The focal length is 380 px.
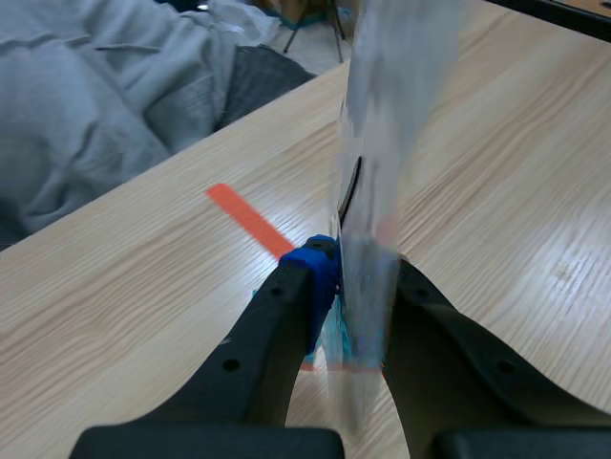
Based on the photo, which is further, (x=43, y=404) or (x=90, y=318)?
(x=90, y=318)

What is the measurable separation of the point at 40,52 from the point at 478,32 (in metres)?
0.540

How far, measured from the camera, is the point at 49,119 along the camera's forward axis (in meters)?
0.404

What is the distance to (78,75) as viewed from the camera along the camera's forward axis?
421 millimetres

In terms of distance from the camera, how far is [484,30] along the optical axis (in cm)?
50.6

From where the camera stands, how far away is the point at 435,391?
3.26 inches

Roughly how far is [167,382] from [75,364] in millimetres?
67

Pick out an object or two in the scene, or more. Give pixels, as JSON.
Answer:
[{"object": "card", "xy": [382, 144]}]

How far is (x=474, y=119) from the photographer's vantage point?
0.400 metres

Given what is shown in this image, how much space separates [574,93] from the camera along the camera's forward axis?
0.425 m

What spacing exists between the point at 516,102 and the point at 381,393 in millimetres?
358

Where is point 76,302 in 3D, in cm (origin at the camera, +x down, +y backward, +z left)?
(4.9, -28.0, 17.5)

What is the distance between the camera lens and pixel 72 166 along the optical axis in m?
0.404

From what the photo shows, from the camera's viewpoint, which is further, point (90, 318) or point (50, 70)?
point (50, 70)

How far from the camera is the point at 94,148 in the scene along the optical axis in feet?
1.347

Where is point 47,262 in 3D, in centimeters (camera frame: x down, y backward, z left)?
(2.1, -30.0, 21.2)

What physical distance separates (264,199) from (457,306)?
18.2 cm

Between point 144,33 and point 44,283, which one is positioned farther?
point 144,33
